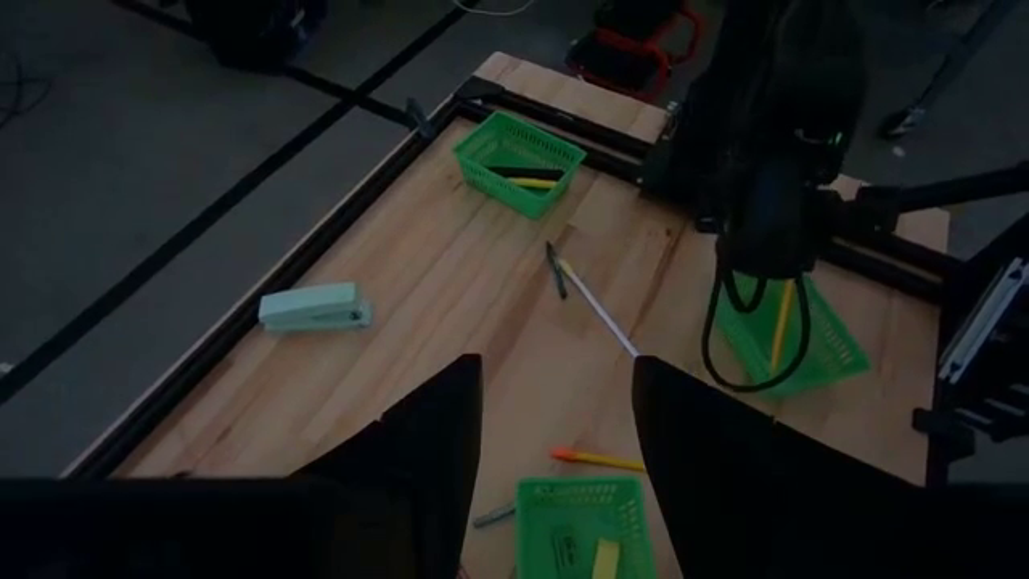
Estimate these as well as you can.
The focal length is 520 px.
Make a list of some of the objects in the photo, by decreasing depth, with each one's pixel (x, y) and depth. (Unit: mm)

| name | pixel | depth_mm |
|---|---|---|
| green plastic basket | [502, 139] | 767 |
| green plastic basket | [833, 354] | 578 |
| light green stapler | [338, 306] | 571 |
| yellow pencil | [563, 454] | 532 |
| green plastic basket | [561, 521] | 498 |

